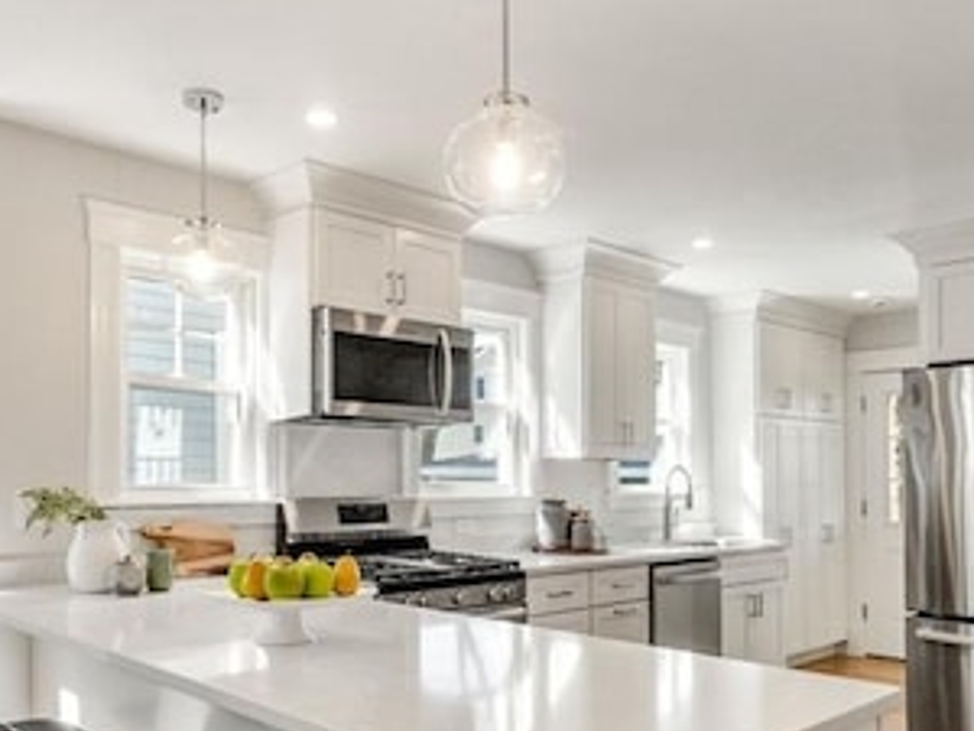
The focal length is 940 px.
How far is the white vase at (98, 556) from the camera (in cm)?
304.1
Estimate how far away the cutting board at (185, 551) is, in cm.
350.8
